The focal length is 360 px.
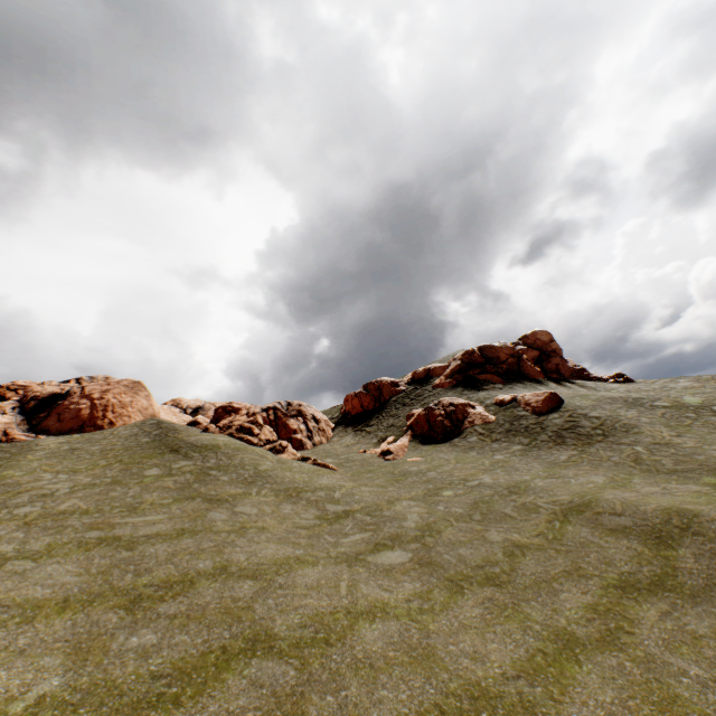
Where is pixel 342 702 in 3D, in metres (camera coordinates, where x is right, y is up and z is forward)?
(-0.28, -6.34, 6.60)

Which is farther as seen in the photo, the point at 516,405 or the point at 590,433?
the point at 516,405

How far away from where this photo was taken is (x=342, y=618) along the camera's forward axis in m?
8.91

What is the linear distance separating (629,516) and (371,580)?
9.70m

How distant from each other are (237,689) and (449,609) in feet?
18.3

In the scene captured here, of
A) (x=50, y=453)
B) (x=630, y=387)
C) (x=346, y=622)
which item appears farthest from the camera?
(x=630, y=387)

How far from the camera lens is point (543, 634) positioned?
852 centimetres

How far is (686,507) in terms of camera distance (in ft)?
42.4

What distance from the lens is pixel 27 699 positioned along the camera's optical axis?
20.5 feet

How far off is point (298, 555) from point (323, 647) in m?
4.43

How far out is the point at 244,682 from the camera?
6953mm

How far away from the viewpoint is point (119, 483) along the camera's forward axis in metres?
17.3

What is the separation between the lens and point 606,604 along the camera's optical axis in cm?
931

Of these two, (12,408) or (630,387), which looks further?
(630,387)

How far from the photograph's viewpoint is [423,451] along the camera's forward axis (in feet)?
89.3

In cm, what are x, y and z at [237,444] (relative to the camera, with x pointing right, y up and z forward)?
(-800, -577, 2383)

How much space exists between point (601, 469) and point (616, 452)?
2458 mm

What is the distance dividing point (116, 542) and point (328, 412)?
39.0 metres

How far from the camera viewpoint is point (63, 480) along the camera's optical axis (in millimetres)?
17453

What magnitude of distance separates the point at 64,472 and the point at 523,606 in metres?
21.6

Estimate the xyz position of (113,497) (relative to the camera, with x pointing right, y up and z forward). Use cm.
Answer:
(-1074, -612, 1573)

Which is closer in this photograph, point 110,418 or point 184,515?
point 184,515

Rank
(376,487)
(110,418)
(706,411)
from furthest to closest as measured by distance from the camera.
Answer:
(110,418)
(706,411)
(376,487)
